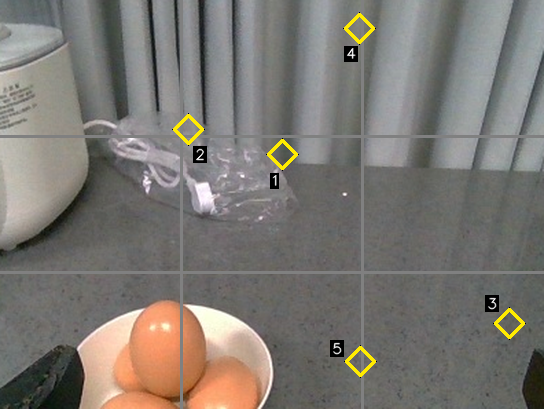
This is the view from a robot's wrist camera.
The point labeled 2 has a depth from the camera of 26.6 in.
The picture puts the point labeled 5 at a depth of 15.1 in.
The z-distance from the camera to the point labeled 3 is 17.0 in.
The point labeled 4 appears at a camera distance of 26.3 in.
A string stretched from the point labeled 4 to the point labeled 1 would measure 7.2 in.
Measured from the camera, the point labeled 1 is 29.2 in away.
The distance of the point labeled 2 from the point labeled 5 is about 15.4 in.
